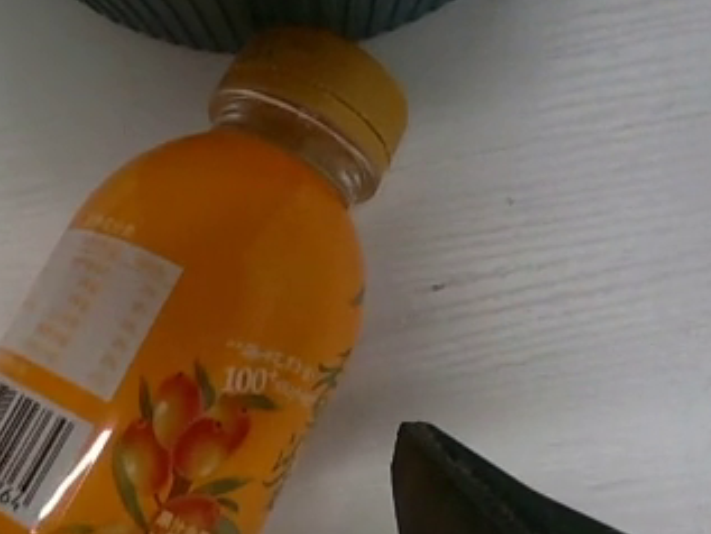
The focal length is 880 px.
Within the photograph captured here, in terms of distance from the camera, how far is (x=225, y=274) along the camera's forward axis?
0.15 metres

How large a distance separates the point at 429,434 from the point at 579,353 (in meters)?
0.09

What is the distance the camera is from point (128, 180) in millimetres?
163

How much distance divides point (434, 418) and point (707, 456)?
2.40 inches

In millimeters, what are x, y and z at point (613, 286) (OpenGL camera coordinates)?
(58, -5, -214)

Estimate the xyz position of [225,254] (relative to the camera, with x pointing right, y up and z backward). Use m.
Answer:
(-0.023, 0.002, -0.154)

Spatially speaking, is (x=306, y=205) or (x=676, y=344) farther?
(x=676, y=344)

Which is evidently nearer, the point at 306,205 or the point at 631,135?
the point at 306,205

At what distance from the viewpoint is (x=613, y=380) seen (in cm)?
21.3

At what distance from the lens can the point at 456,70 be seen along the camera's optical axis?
21.7 centimetres

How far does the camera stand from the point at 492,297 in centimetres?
21.3

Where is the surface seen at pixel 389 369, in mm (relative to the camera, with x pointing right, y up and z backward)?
(7, -24, -211)

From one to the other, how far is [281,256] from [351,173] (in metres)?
0.03

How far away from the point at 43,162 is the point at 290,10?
7.5 centimetres

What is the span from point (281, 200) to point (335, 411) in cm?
6.7

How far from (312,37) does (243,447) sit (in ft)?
0.28

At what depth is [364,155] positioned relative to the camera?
0.18 meters

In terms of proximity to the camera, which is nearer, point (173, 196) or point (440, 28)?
point (173, 196)

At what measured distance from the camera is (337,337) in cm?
16.8

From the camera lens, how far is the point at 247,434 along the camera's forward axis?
0.15 metres

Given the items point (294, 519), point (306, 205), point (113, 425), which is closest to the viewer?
point (113, 425)

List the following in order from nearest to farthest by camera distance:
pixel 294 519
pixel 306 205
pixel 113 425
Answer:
pixel 113 425 → pixel 306 205 → pixel 294 519

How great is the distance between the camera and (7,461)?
0.458ft
